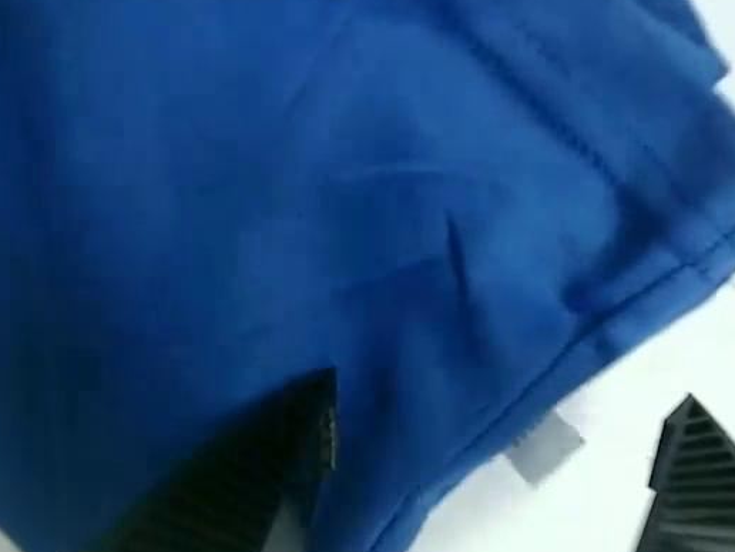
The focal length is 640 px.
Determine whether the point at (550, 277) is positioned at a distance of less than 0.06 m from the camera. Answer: no
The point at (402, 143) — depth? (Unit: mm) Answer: 124 mm
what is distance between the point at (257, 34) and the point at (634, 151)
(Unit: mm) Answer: 74 mm
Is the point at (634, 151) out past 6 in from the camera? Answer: no
